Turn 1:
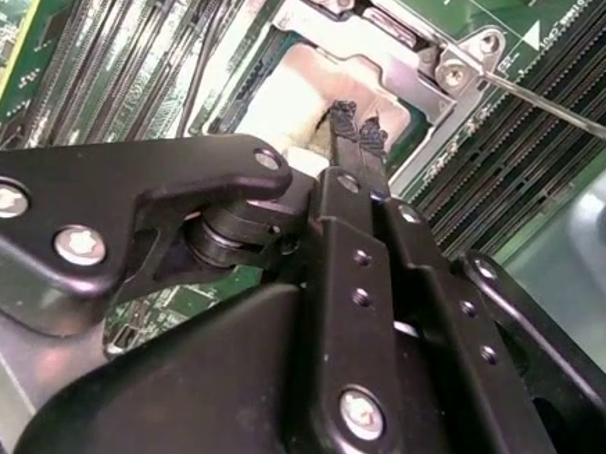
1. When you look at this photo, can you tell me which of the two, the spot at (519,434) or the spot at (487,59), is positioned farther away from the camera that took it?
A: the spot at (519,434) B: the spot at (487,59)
B
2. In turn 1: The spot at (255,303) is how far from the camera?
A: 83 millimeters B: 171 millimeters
A
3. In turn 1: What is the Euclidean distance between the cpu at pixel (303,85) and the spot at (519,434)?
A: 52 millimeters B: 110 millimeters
B
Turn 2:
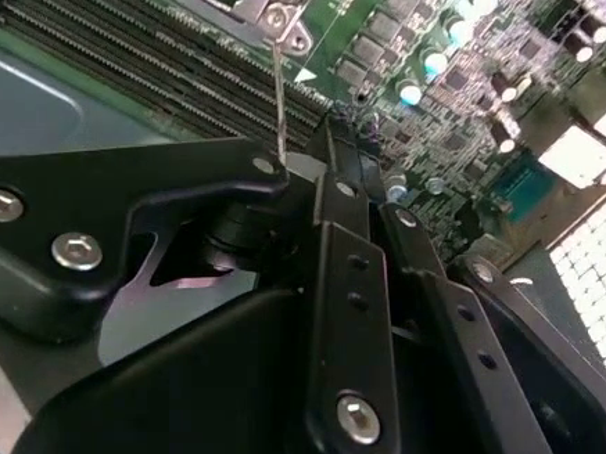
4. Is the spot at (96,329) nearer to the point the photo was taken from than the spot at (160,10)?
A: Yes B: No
A
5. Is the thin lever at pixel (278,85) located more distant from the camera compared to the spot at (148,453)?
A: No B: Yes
B
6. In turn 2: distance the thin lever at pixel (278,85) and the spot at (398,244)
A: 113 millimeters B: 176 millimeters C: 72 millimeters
A
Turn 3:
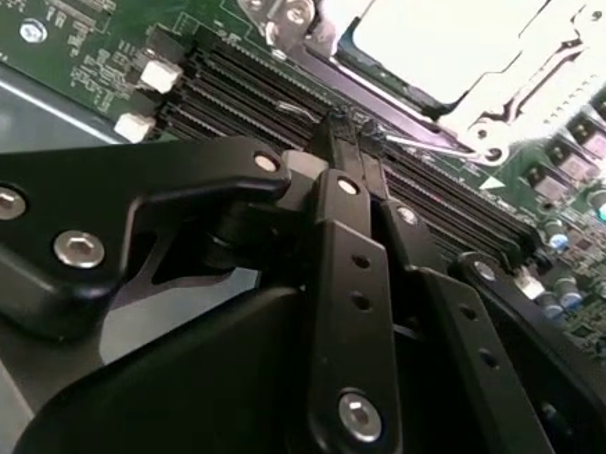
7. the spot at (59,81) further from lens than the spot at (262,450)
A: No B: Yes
B
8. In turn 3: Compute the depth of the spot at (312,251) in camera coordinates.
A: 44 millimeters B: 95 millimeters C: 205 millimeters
B
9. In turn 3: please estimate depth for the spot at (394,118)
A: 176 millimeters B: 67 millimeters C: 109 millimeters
A
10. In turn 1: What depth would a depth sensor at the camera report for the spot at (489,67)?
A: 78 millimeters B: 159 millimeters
B
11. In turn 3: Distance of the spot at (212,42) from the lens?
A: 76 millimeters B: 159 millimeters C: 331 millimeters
B
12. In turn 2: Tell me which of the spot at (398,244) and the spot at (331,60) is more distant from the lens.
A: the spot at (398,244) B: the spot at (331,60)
B
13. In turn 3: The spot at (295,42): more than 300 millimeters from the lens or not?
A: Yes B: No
B
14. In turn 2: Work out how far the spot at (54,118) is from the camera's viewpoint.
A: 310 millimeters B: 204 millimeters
B
